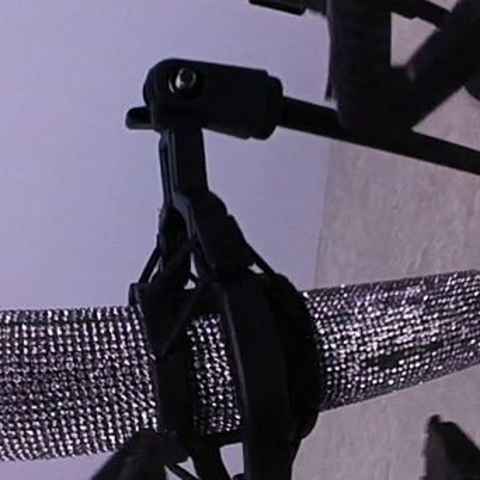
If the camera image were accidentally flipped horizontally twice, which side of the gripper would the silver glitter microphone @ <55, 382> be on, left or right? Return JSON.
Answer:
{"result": "left"}
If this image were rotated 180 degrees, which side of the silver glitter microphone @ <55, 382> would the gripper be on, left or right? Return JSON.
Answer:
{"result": "left"}
